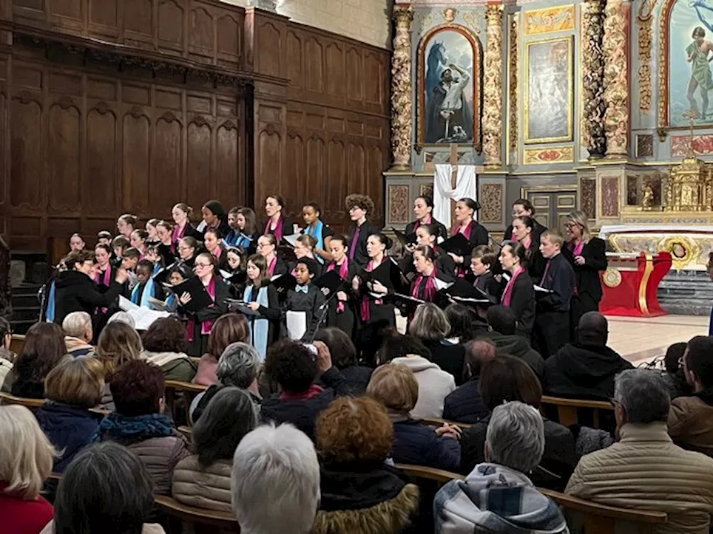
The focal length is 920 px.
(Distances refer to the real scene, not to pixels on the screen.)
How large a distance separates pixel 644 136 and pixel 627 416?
15.5 m

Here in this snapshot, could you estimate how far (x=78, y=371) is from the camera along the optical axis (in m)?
4.03

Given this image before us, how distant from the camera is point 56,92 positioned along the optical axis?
1343cm

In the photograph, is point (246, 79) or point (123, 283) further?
point (246, 79)

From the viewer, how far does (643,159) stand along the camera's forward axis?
17.9 metres

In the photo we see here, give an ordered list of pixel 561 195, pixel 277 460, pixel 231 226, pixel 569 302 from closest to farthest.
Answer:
pixel 277 460, pixel 569 302, pixel 231 226, pixel 561 195

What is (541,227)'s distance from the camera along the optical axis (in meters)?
9.34

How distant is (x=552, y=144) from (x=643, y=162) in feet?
6.22

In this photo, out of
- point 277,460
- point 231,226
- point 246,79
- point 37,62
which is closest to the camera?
point 277,460

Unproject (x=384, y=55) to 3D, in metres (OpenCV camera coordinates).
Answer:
(0.60, -4.48, 19.41)

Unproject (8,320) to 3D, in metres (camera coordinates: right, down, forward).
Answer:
(-4.21, 0.64, 11.23)

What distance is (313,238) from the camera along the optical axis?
8.91 meters

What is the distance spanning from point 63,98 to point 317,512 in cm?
1190

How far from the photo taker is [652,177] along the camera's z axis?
700 inches

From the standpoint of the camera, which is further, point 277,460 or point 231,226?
point 231,226

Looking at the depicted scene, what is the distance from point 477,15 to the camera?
63.2 ft

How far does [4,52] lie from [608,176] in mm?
10924

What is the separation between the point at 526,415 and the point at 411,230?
7798 millimetres

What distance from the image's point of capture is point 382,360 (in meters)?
5.33

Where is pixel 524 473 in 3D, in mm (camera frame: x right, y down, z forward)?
(552, 679, 3006)

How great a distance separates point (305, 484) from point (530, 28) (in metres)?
17.6

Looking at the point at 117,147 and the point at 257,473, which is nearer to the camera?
the point at 257,473

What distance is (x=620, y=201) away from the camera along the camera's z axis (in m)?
17.4
